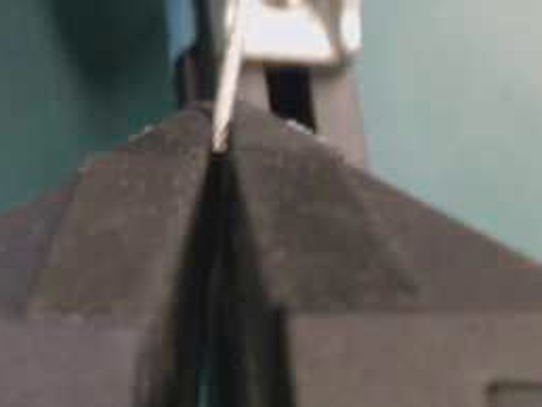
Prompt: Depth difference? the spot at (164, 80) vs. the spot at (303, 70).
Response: 0.036 m, approximately.

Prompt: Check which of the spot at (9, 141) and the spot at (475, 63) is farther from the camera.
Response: The spot at (475, 63) is further.

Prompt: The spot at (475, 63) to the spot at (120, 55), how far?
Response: Roughly 0.064 m in a straight line.

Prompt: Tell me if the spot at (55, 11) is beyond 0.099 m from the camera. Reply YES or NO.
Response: YES.

